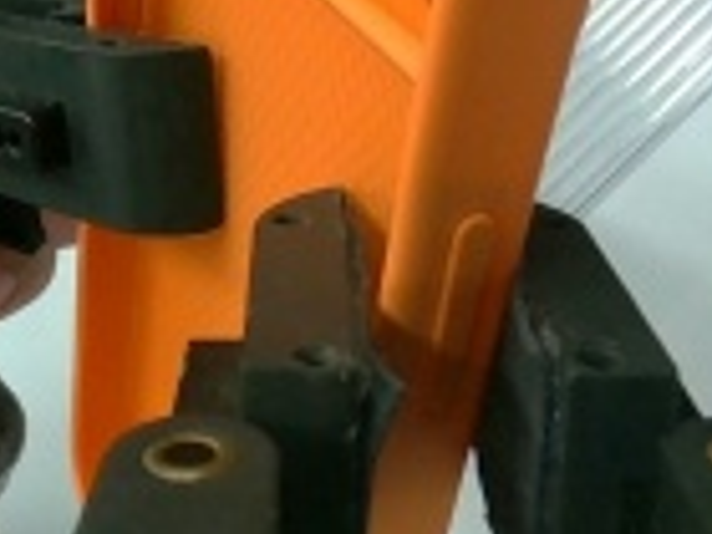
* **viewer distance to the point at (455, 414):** 90 mm
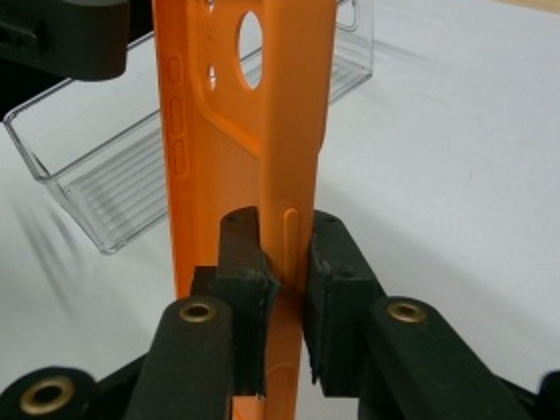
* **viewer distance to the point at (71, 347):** 238 mm
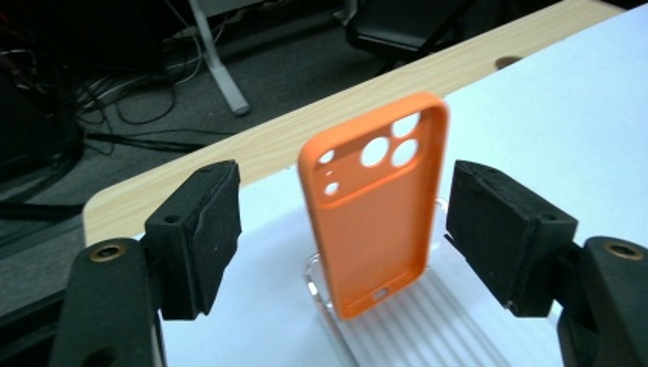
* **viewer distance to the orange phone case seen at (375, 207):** 184 mm
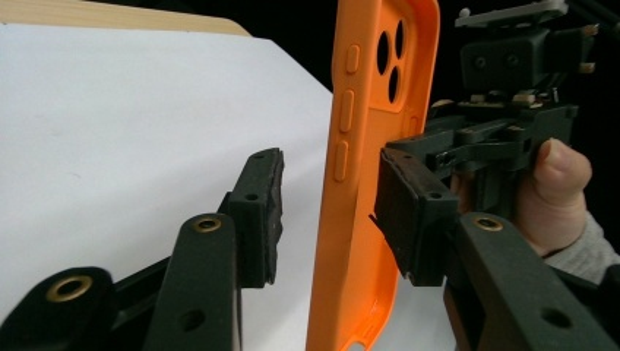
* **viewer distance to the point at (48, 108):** 252 mm
